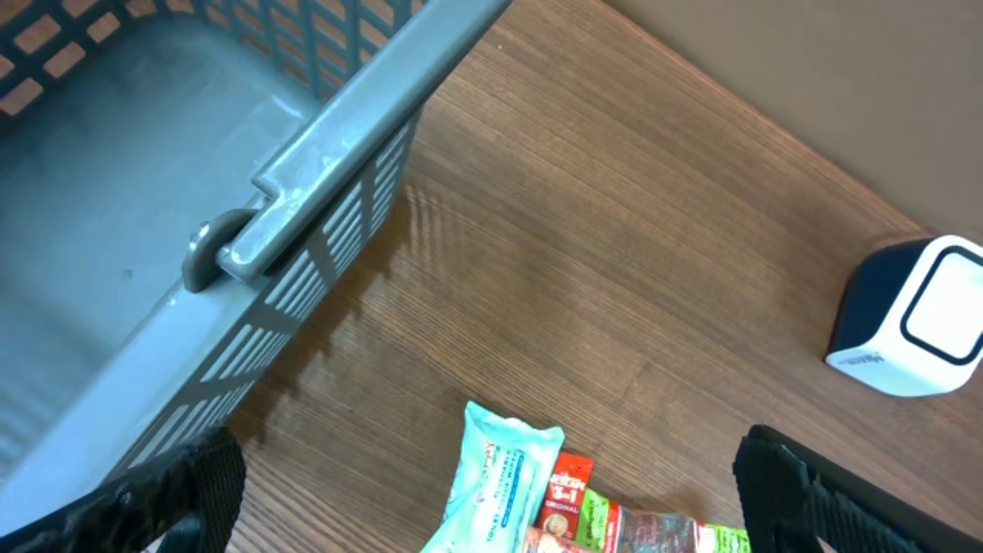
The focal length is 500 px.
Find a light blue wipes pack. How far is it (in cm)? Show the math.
Pixel: (510, 452)
Endpoints: (455, 479), (539, 504)
Size in pixels = sqrt((539 - 455)**2 + (504 - 479)**2) = 88 px
Real size ~ 6.5 cm
Depth = focal length * real size / size in pixels = 500 * 6.5 / 88 = 36.9 cm
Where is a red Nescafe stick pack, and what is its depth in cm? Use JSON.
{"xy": [575, 466], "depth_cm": 38.5}
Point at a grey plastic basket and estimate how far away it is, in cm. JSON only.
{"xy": [169, 115], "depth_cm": 36.5}
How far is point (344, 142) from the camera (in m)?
0.14
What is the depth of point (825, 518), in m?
0.07
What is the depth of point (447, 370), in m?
0.39
